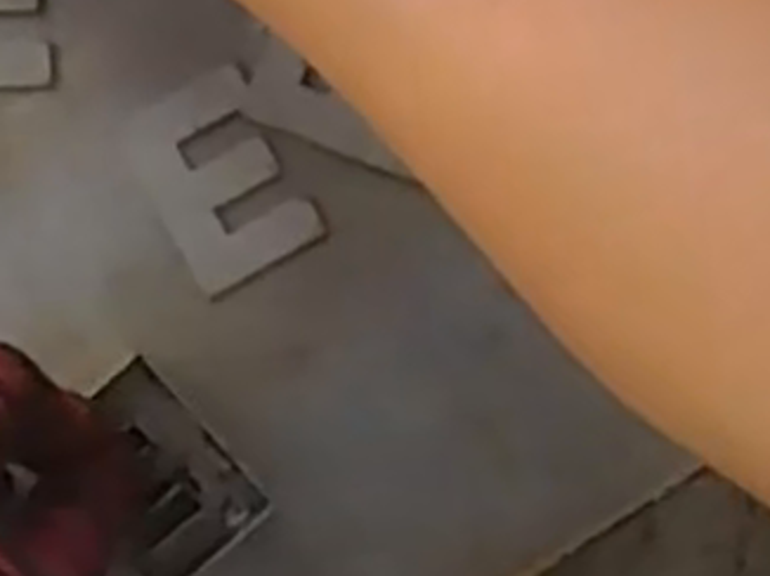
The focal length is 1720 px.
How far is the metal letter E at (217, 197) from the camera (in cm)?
46.5
